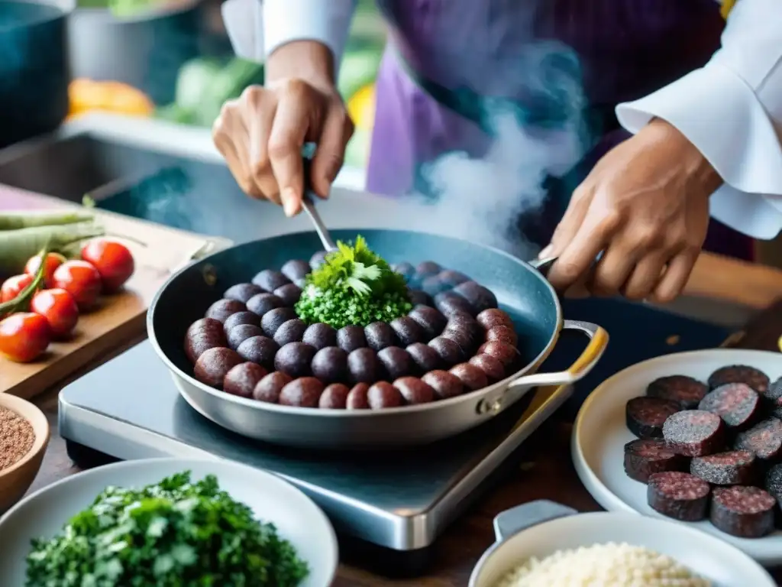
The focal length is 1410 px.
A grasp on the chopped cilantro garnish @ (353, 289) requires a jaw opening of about 6.9cm.
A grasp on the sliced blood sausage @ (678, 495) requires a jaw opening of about 3.9cm.
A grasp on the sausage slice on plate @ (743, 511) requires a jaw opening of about 3.7cm.
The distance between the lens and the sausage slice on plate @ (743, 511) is 82.7cm.
